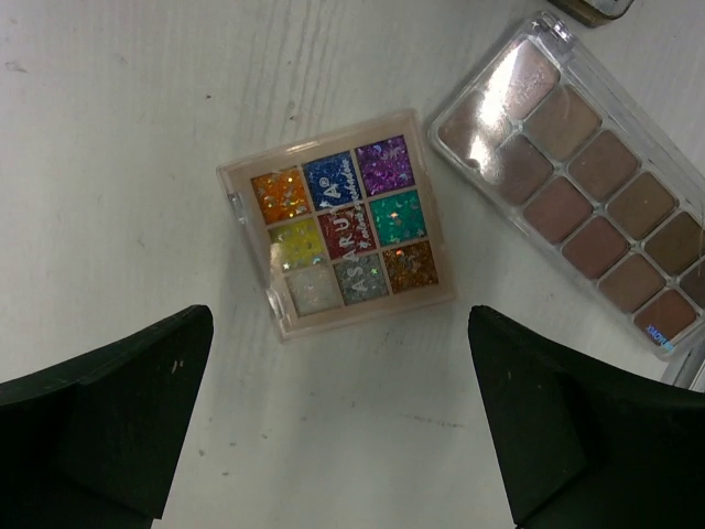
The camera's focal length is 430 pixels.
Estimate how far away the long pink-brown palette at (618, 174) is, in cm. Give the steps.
True span ≈ 5.6 cm
Endpoints: (544, 252), (661, 131)
Span in the image = sqrt((661 - 544)^2 + (252 - 131)^2) = 168 px
Distance = focal length * true span / span in the image = 430 * 5.6 / 168 = 14.3 cm
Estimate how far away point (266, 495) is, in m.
0.20
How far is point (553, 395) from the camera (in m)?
0.09
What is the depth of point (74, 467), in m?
0.08
